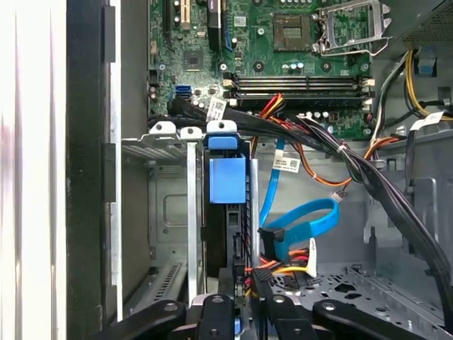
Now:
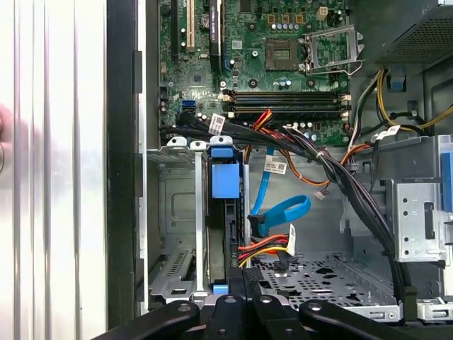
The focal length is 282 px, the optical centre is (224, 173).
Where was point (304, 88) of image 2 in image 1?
[318, 72]
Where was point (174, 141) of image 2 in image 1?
[159, 127]
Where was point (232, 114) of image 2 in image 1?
[234, 101]
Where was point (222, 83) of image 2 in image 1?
[223, 66]
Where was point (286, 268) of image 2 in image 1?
[299, 285]
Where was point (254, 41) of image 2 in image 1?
[260, 17]
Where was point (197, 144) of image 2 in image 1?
[190, 132]
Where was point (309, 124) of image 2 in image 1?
[325, 114]
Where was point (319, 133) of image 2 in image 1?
[336, 125]
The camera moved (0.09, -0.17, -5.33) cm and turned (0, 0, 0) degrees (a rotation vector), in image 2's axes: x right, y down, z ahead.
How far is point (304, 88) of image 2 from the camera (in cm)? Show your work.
In image 1: (318, 72)
Lens distortion: small
With the camera's turn undone = (318, 72) rotated by (0, 0, 0) degrees = (318, 72)
Disparity in y = 72 − 88 = -16 px
Pixels from centre = 72 − 173 = -101 px
Depth = (focal length × move down − pixels from centre × move ahead) ÷ disparity = (282 × (-0.17) − (-101) × (-5.33)) ÷ (-16) = (-47.94 − 538.33) ÷ (-16) = -586.27 ÷ (-16) = 36.6 cm
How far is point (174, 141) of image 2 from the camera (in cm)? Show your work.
In image 1: (159, 127)
Lens distortion: small
With the camera's turn undone = (159, 127) rotated by (0, 0, 0) degrees = (159, 127)
Disparity in x = 159 − 174 = -15 px
Pixels from centre = 159 − 224 = -65 px
Depth = (focal length × move right − pixels from centre × move ahead) ÷ disparity = (282 × 0.09 − (-65) × (-5.33)) ÷ (-15) = (25.38 − 346.45) ÷ (-15) = -321.07 ÷ (-15) = 21.4 cm
